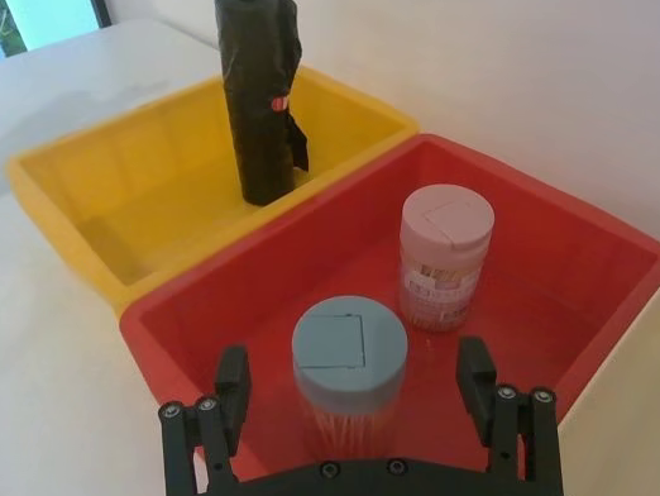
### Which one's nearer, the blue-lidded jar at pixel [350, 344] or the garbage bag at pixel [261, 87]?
the blue-lidded jar

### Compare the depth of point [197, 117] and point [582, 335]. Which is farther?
point [197, 117]

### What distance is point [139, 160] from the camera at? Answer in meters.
about 0.39 metres

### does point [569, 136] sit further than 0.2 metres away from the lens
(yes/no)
yes

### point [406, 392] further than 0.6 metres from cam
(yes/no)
no

